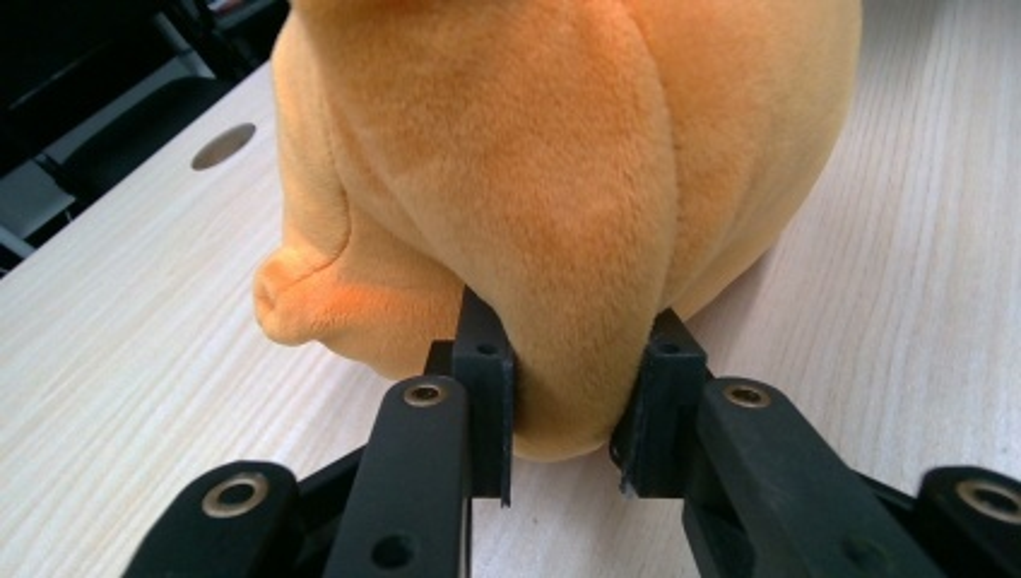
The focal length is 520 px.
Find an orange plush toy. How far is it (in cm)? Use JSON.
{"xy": [555, 152], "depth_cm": 7.9}
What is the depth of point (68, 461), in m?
0.196
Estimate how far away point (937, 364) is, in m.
0.115
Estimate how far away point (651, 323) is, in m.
0.078
